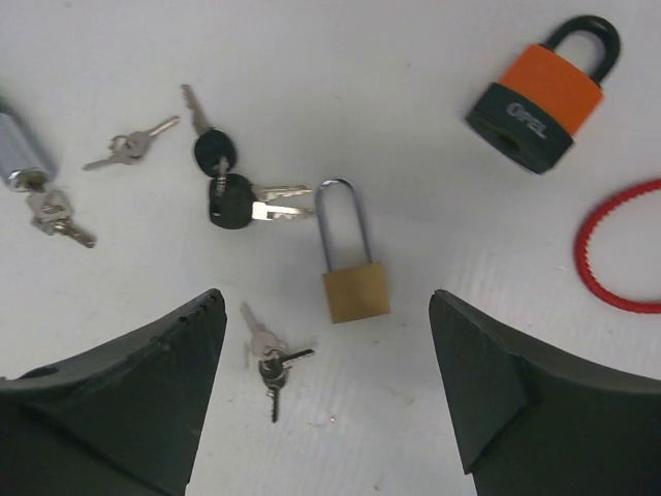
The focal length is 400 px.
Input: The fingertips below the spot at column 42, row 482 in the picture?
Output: no
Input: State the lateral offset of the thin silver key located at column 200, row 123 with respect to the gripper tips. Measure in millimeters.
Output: left by 70mm
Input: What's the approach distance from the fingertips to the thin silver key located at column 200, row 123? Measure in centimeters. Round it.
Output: 11cm
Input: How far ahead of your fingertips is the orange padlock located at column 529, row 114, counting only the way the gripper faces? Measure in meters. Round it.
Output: 0.07m
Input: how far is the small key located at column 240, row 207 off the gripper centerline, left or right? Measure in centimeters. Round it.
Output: left by 5cm
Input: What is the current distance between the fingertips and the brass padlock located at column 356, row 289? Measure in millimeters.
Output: 50mm
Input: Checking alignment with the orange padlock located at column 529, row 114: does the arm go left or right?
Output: right
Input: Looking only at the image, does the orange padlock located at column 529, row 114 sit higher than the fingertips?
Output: yes
